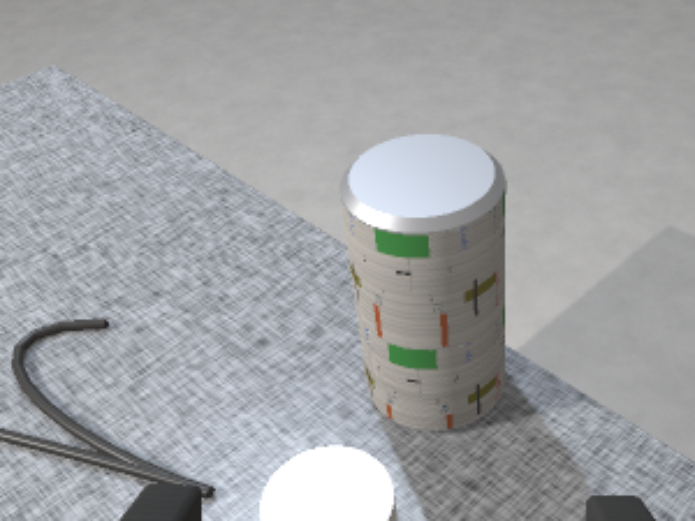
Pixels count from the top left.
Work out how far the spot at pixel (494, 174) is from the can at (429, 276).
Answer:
Estimated: 4.7 cm.
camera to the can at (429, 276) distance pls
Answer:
Somewhere near 34.3 cm.
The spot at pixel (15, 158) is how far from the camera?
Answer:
About 63.2 cm.
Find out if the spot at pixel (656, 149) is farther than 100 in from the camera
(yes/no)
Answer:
No
